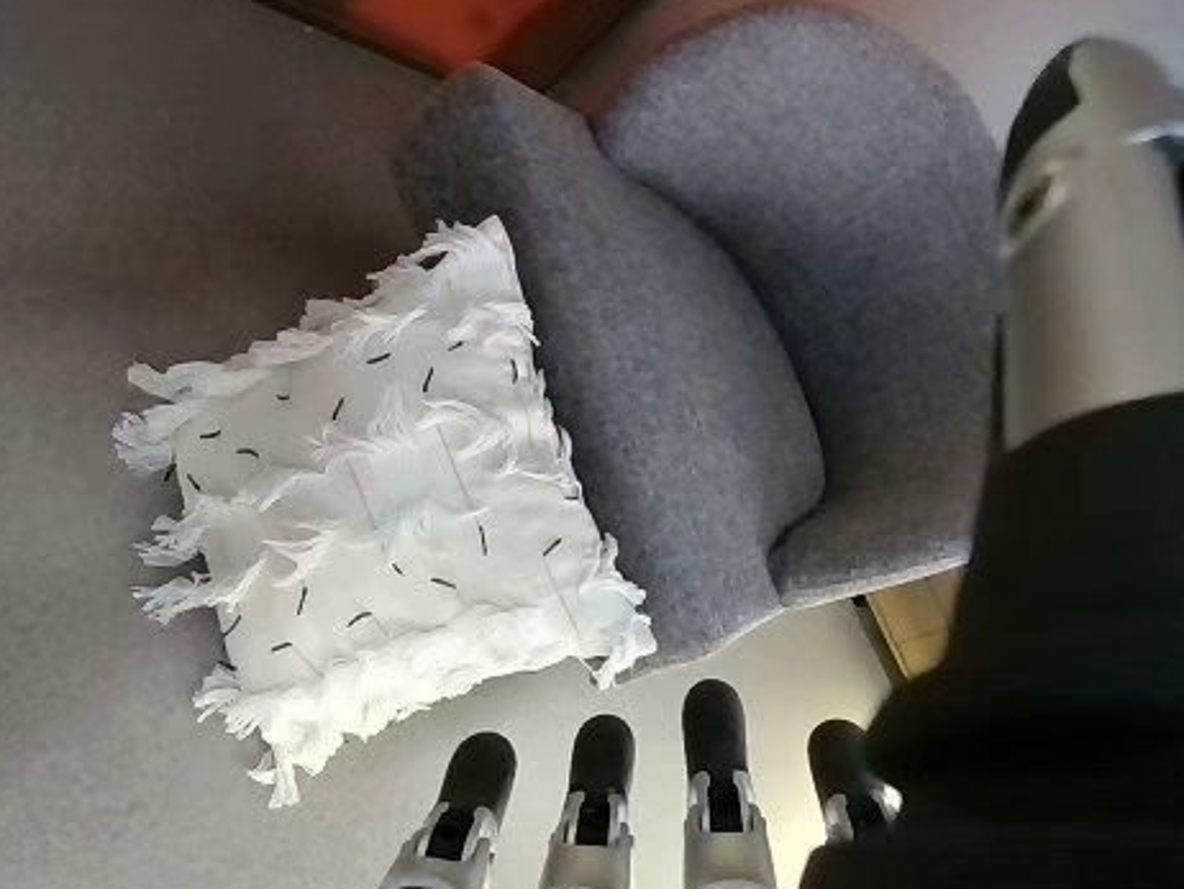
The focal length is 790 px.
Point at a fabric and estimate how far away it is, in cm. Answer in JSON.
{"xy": [390, 523], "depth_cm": 66.6}
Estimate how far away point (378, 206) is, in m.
1.201
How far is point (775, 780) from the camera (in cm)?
155.4
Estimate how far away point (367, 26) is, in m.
1.371
